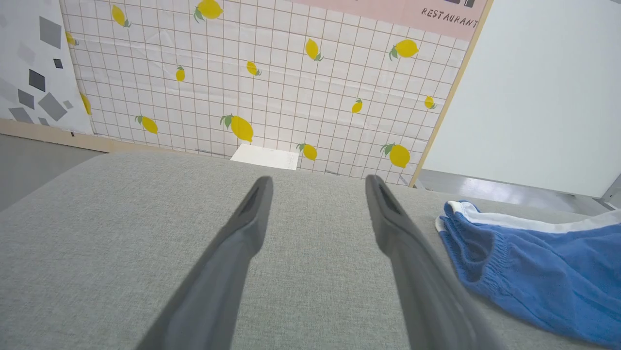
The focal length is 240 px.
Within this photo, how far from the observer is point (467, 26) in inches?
26.78

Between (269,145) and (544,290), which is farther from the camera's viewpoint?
(269,145)

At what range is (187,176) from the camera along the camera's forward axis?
325 millimetres

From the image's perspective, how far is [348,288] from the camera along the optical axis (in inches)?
8.22

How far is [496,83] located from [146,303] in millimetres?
1223

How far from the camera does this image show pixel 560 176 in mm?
1122

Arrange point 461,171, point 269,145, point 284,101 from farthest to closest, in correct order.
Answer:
point 461,171 > point 269,145 > point 284,101

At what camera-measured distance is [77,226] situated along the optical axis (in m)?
0.228

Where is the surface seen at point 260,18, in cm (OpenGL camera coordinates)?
(-13.8, 42.9, -68.7)

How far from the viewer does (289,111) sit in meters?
0.822

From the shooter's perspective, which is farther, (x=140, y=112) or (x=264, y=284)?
(x=140, y=112)

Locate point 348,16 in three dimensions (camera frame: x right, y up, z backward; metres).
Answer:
(0.115, 0.432, -0.679)

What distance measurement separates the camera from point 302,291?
7.88 inches

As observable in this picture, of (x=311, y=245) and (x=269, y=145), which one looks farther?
(x=269, y=145)

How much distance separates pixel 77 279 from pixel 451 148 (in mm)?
1225

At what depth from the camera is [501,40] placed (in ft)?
2.750

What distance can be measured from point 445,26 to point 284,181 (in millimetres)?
699

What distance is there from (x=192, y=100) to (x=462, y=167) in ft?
3.915

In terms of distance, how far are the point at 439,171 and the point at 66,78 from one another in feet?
5.049

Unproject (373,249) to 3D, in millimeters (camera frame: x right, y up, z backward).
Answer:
(70, -89, -253)

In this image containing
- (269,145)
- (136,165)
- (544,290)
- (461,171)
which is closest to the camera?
(544,290)

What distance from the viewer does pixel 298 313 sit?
0.184 meters

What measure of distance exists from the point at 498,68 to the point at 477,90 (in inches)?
3.96
